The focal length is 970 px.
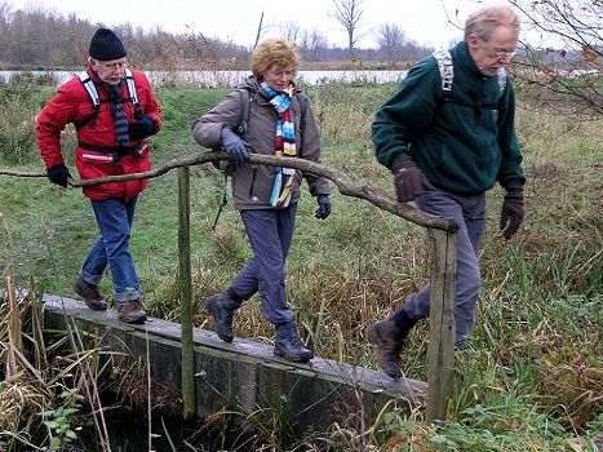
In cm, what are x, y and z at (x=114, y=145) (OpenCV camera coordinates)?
(-110, -47, 567)

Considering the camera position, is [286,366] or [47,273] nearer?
[286,366]

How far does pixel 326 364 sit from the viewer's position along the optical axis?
16.4 feet

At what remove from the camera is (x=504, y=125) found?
4.53m

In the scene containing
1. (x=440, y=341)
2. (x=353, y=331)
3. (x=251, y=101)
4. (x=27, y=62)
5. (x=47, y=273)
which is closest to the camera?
(x=440, y=341)

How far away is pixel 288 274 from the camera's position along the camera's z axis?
697cm

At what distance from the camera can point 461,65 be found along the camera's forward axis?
13.8ft

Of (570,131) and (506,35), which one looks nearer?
(506,35)

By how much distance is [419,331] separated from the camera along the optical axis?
19.0 ft

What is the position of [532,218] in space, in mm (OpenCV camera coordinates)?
(1918, -59, 8046)

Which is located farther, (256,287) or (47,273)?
(47,273)

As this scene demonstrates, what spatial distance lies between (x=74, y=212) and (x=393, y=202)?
639cm

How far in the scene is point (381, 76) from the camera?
78.5ft

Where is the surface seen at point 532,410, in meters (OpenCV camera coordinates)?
(0.91, 0.72, 3.82)

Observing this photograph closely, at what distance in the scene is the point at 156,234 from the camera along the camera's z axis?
8842 millimetres

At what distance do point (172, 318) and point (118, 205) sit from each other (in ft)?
3.88

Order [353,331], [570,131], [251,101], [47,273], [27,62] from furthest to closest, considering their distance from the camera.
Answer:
[27,62]
[570,131]
[47,273]
[353,331]
[251,101]

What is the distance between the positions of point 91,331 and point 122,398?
1.57ft

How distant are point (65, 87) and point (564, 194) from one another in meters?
5.02

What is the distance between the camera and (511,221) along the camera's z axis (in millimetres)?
4601

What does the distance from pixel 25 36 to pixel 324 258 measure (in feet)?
126

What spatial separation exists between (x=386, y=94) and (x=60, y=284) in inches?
504

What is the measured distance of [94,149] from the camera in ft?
18.6
